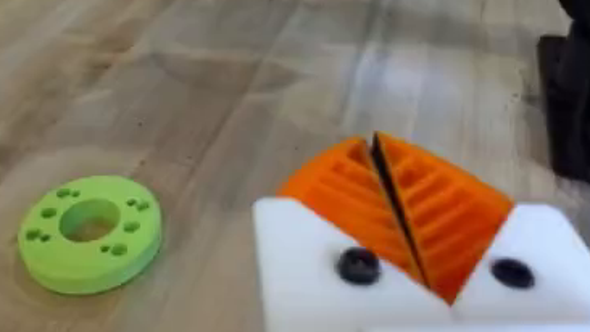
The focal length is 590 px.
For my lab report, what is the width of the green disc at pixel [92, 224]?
About 8.5 centimetres
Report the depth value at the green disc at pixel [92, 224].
About 38.5 centimetres
